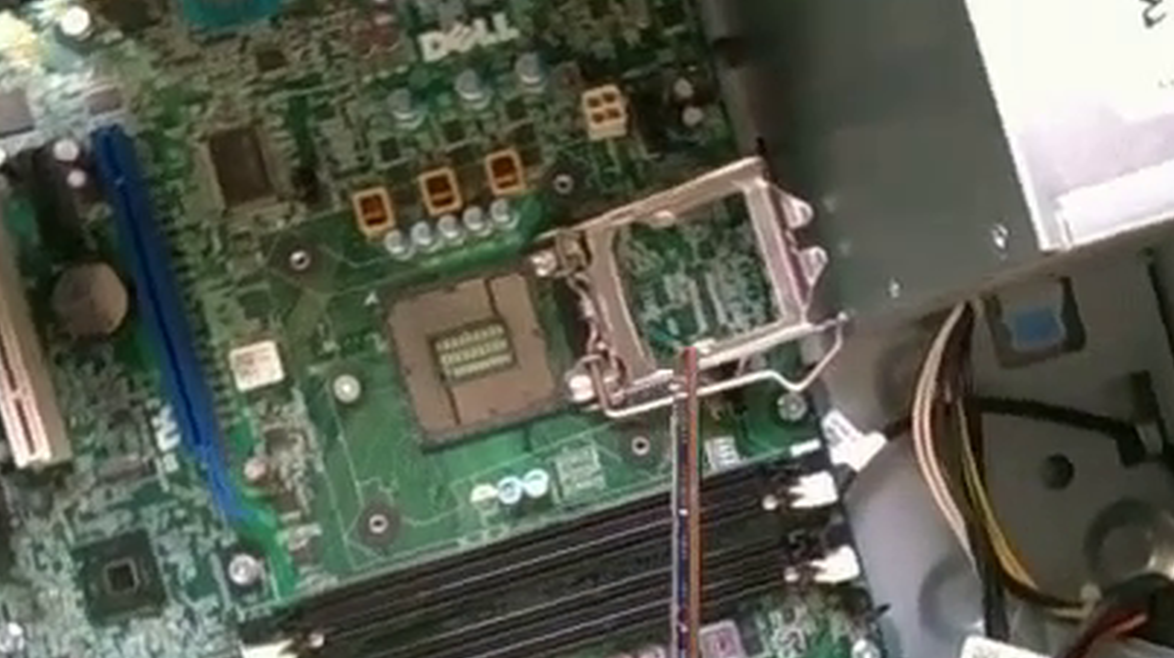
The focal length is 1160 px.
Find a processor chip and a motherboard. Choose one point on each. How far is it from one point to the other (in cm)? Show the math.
Processor chip: at (470, 339), depth ≈ 31.7 cm
Motherboard: at (284, 455), depth ≈ 31.7 cm
Difference in the image plane ≈ 6.0 cm
Depth difference = 31.7 − 31.7 = 0.0 cm
Distance = √(difference in the image plane² + depth difference²) = √(6.0² + 0.0²) = 6.0 cm
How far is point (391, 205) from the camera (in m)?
0.313
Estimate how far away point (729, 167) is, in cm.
29.8
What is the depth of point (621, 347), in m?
0.311
